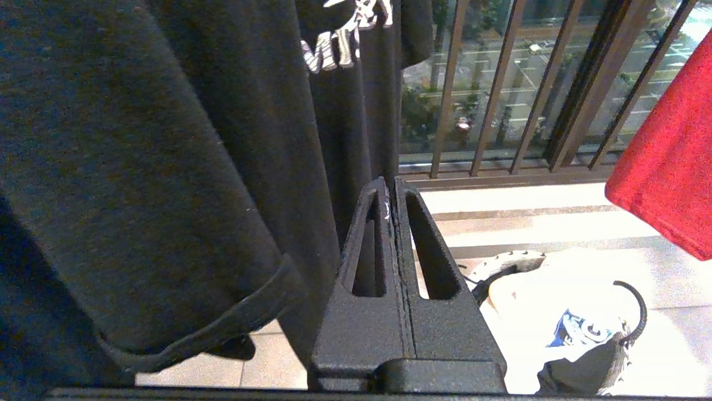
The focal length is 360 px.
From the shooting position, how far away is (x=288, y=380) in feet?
3.44

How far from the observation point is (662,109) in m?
0.59

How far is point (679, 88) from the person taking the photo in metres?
0.56

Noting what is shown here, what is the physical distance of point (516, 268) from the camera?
37.87 inches

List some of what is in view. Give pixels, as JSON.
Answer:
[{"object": "basket", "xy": [628, 335]}]

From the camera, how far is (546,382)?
76.4 cm
